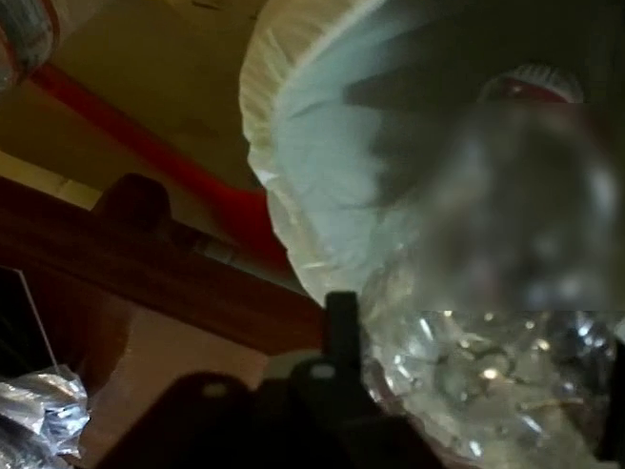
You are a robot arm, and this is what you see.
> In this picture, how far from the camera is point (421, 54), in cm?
About 22.5 cm.
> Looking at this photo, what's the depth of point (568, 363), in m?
Its depth is about 0.134 m.
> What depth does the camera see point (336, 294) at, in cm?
I'd say 16.0 cm.
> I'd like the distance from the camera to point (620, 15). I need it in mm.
Roughly 308 mm.
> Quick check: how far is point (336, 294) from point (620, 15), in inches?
Roughly 8.8 in in a straight line.
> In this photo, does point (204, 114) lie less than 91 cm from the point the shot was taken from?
Yes.
